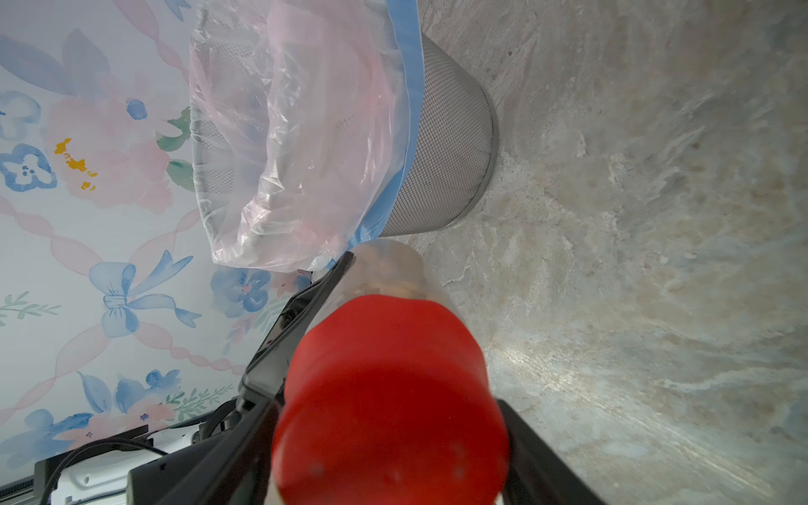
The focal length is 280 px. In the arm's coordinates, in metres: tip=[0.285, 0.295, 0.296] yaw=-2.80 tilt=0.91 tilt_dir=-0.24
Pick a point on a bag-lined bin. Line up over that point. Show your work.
Bag-lined bin: pixel (446, 152)
Spot straight below the gripper: (592, 306)
Error right in the picture ≈ -0.101 m
Error up in the picture ≈ 0.143 m
Picture right, in the arm's axes = (cos(yaw), sin(yaw)) = (cos(-2.80), sin(-2.80)) = (-0.942, -0.335)
Picture up, in the arm's axes = (-sin(yaw), cos(yaw)) = (0.335, -0.942)
Move = error right × picture right + error up × picture up = -0.101 × (-0.942, -0.335) + 0.143 × (0.335, -0.942) = (0.143, -0.101) m
Goal = tip + move = (0.285, 0.295) + (0.143, -0.101) = (0.428, 0.194) m
Length of the move = √(0.143² + (-0.101)²) = 0.175 m
Lined up to begin with (within 0.02 m)? 0.175 ≥ 0.02, so no
